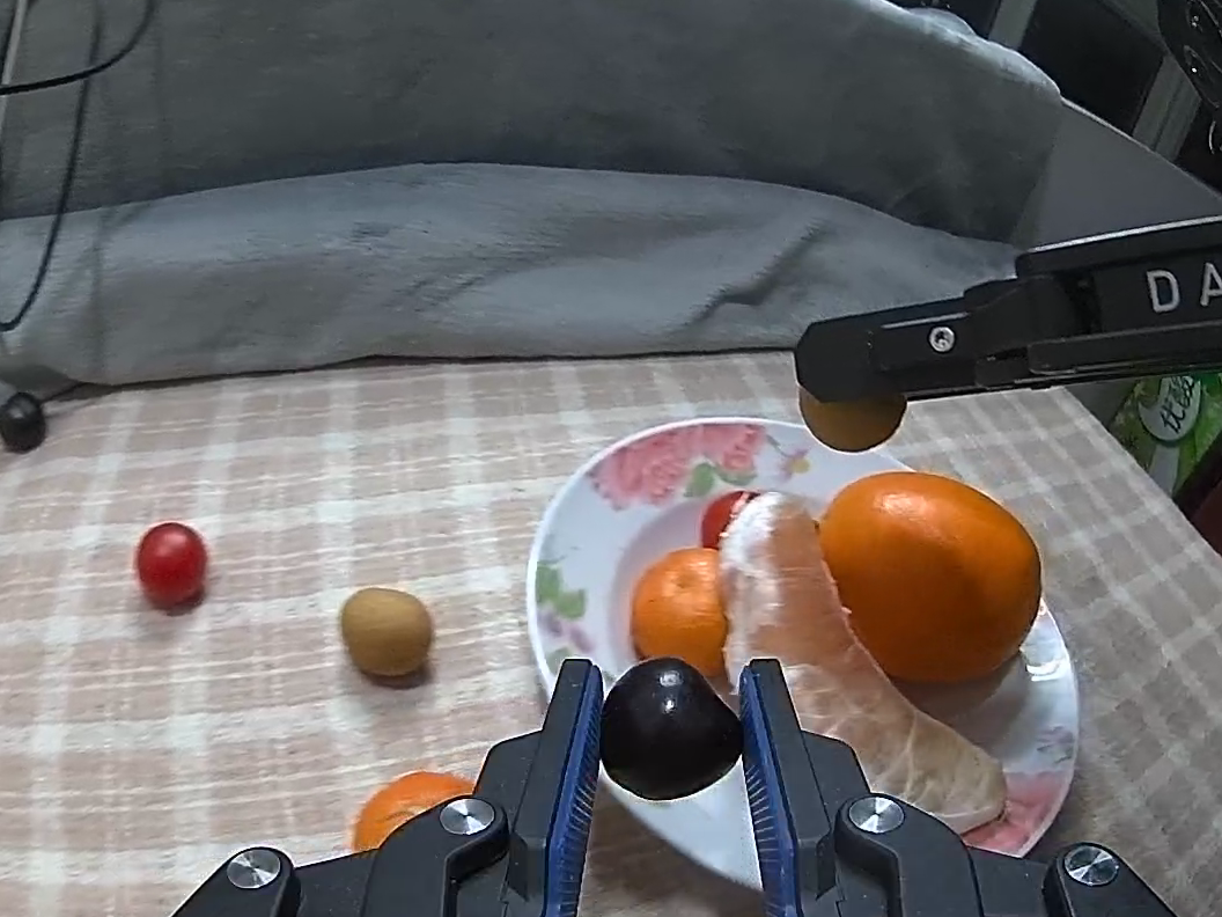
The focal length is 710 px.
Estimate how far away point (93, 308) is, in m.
0.21
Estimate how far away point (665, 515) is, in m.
0.23
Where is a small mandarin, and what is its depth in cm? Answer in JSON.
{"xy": [679, 615], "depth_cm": 19.0}
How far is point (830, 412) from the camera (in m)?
0.17
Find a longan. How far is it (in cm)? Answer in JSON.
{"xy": [384, 632], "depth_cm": 17.8}
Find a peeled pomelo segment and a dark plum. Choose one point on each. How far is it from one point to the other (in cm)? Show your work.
Peeled pomelo segment: pixel (836, 667), depth: about 17.3 cm
Dark plum: pixel (668, 731), depth: about 11.0 cm
Gap across the image: about 4.2 cm
Depth gap = 17.3 - 11.0 = 6.3 cm
Distance = sqrt(gap across the image^2 + depth gap^2) = sqrt(4.2^2 + 6.3^2) = 7.6 cm
